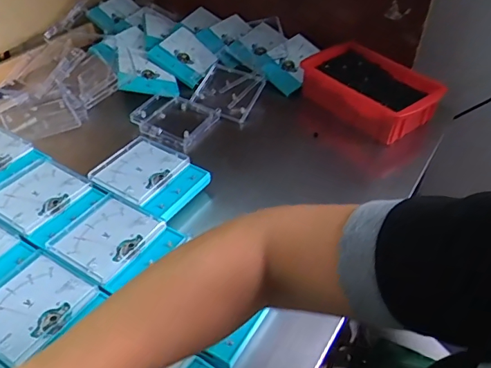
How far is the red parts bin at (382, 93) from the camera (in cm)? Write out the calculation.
Opposite edges: (311, 55), (427, 121)
Real size ~ 21.8 cm
Apparent size = sqrt((427 - 311)**2 + (121 - 55)**2) = 133 px
Focal length ~ 460 px
Distance from the camera = focal length * real size / apparent size = 460 * 21.8 / 133 = 75.4 cm
